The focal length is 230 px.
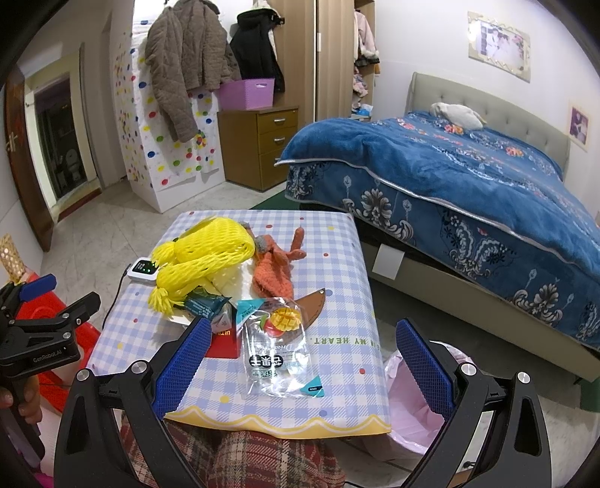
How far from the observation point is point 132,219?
140.3 centimetres

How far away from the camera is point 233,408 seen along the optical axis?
0.226 metres

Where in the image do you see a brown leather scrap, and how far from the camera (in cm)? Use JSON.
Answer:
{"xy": [313, 304], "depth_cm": 34.9}

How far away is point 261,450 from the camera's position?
188 mm

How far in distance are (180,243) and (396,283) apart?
656 mm

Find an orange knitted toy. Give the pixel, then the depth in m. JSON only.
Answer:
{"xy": [274, 270], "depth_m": 0.343}

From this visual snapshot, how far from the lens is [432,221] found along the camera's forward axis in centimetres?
51.6

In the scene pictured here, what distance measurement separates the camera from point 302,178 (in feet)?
2.321

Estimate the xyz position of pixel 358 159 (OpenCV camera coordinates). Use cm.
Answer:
(14.3, -24.7, 55.2)

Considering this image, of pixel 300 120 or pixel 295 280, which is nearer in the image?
pixel 295 280

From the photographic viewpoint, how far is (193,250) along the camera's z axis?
0.917 ft

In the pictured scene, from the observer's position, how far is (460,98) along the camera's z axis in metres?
1.431

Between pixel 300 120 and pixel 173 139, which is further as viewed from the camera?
pixel 300 120

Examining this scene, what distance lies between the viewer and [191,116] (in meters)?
1.119

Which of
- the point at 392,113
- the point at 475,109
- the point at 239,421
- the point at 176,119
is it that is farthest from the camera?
the point at 392,113

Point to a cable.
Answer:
[118, 291]

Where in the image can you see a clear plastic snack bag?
[279,353]

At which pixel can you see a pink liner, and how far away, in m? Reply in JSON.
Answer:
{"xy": [413, 405], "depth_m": 0.422}

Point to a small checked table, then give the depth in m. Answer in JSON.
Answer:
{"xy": [338, 263], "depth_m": 0.431}

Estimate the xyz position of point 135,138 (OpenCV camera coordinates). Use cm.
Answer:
(-112.2, -77.9, 110.0)

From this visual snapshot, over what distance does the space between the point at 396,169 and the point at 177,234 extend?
556 millimetres

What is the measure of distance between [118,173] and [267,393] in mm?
3221

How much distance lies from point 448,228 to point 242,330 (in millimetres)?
518
